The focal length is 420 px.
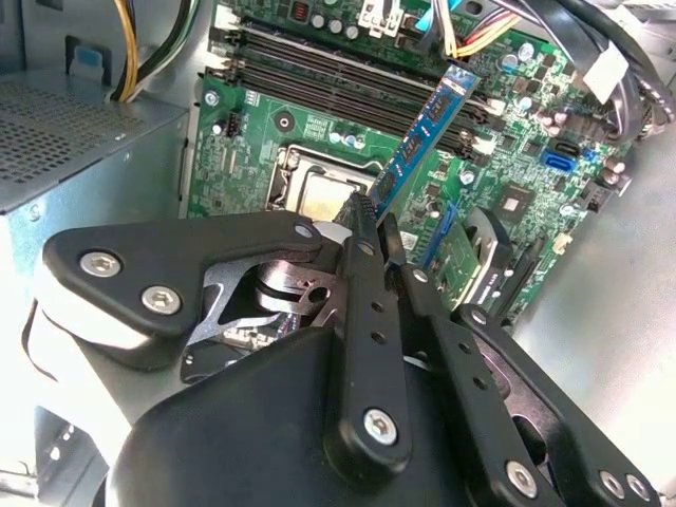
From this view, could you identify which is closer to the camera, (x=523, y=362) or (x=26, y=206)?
(x=523, y=362)

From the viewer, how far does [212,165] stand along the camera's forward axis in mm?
262

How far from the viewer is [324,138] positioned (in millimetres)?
249

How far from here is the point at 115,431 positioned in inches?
2.56

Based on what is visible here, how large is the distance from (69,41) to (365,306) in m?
0.257

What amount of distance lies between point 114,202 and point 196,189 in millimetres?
82

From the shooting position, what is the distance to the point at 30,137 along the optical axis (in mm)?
169

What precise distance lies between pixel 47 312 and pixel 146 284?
0.056 ft

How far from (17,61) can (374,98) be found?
21.1cm

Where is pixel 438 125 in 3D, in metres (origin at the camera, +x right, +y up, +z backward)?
(0.035, 0.043, -0.145)

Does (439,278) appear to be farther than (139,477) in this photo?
Yes

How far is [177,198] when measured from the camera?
283 mm

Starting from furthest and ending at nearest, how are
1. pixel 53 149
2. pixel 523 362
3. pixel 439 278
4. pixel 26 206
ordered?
pixel 439 278 → pixel 53 149 → pixel 26 206 → pixel 523 362

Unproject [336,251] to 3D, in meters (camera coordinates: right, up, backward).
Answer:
(0.000, -0.001, -0.124)

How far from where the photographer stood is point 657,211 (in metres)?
0.212

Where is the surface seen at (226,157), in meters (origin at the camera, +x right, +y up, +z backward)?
(-0.068, 0.057, -0.259)

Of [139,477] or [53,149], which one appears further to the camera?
[53,149]

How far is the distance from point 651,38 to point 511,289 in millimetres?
157

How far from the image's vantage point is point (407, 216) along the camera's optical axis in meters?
0.270

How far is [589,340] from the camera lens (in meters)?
0.236

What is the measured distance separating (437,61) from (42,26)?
22.5 centimetres

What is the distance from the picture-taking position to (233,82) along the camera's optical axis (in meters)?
0.224

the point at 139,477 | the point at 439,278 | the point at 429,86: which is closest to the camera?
the point at 139,477
